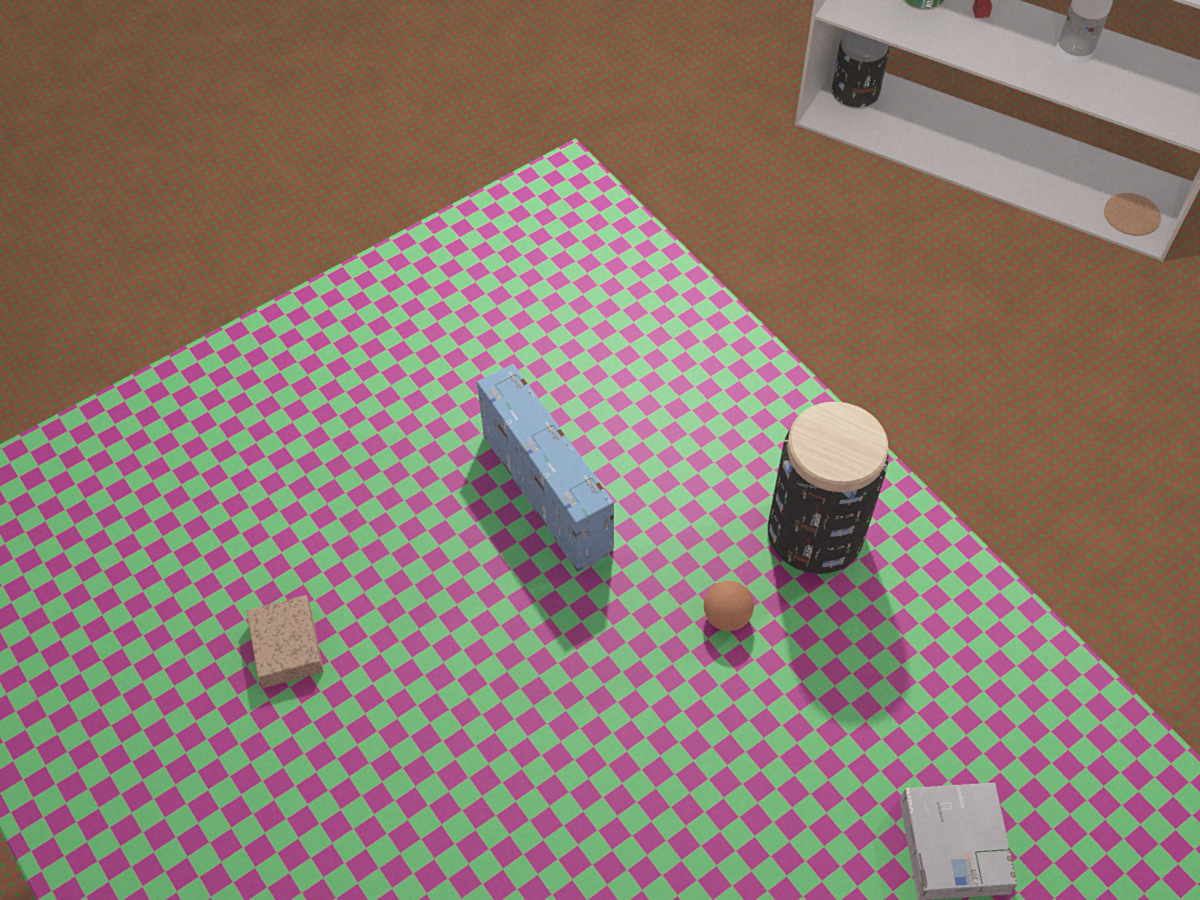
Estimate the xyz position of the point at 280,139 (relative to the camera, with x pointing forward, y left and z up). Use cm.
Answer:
(249.4, 56.4, 54.8)

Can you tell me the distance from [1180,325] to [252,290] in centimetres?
150.1

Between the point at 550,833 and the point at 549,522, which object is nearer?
the point at 550,833

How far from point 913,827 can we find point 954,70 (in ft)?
6.013

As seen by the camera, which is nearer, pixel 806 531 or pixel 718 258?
pixel 806 531

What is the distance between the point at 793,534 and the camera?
119.7 cm

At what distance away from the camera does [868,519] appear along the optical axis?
1.187 meters

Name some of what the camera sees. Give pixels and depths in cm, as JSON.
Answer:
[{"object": "box", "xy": [284, 641], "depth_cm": 118.4}]

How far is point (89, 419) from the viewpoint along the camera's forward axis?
133.3 centimetres

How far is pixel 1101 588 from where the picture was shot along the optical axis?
201.2cm

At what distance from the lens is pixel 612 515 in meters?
1.196

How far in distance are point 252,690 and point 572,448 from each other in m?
0.337

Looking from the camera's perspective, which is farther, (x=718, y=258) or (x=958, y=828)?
(x=718, y=258)

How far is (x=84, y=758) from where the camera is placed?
1153mm

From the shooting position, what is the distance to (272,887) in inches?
43.14

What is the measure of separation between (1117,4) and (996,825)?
2.064 metres

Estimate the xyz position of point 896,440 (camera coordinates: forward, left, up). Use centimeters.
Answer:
(214.8, -45.1, 1.4)

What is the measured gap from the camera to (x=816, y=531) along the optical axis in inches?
46.27
